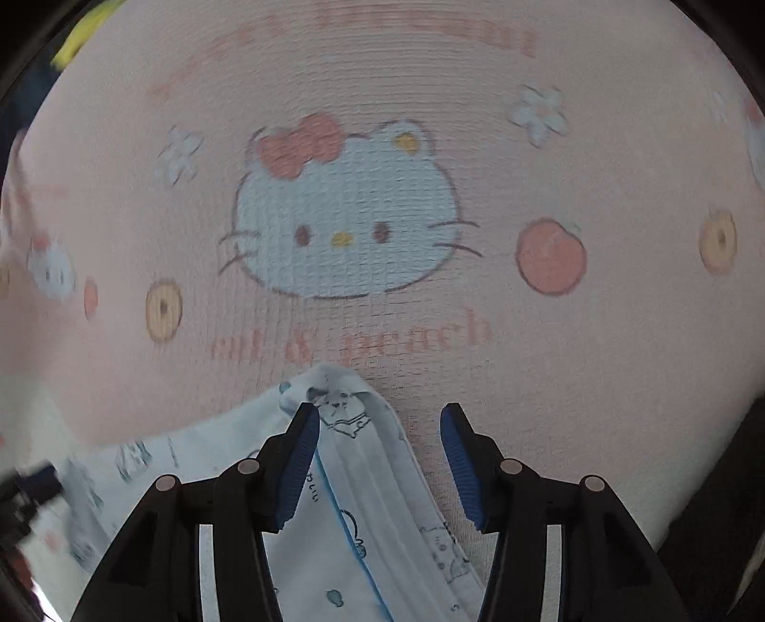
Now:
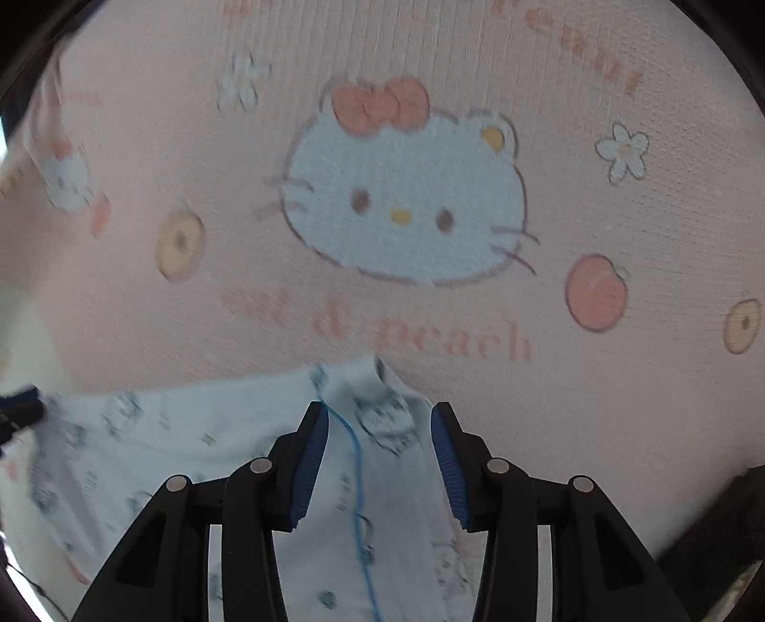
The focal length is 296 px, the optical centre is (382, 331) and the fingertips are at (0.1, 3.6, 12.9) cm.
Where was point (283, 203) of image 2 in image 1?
[238, 255]
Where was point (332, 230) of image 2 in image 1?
[284, 268]
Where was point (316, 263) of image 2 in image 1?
[277, 300]
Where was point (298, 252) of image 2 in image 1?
[260, 294]
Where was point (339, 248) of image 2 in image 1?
[294, 282]
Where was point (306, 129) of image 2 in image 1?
[242, 185]
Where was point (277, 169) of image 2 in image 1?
[227, 226]
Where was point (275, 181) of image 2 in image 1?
[227, 237]
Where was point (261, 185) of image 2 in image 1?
[217, 244]
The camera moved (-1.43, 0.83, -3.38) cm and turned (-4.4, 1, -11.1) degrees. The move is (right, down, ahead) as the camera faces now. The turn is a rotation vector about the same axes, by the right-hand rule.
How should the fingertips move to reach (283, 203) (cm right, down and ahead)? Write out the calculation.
In image 1: (238, 255)
Lens distortion: large, but it has little effect on this depth
With the camera's turn undone = (238, 255) rotated by (4.4, -1, 11.1) degrees = (248, 202)
Shift in x = 248 - 283 = -35 px
Pixels from centre = 248 - 382 = -134 px
Depth = (focal length * move right - pixels from centre * move ahead) / shift = (296 * (-1.43) - (-134) * (-3.38)) / (-35) = (-423.28 - 452.92) / (-35) = -876.2 / (-35) = 25.0 cm
Right of the camera ~ -9.4 cm
Down from the camera ~ -12.1 cm
From the fingertips = (right, down, depth) - fingertips = (-9.4, -12.1, 25.0) - (0.1, 3.6, 12.9) = (-9.5, -15.7, 12.1) cm
Would closing now pinch that exact spot? no
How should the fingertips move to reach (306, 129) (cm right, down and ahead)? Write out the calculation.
In image 1: (242, 185)
Lens distortion: too large to triangulate
Estimated depth ~ 23.0 cm
Right of the camera ~ -7.3 cm
Down from the camera ~ -19.4 cm
From the fingertips = (right, down, depth) - fingertips = (-7.3, -19.4, 23.0) - (0.1, 3.6, 12.9) = (-7.4, -23.0, 10.1) cm
Would closing now pinch that exact spot? no
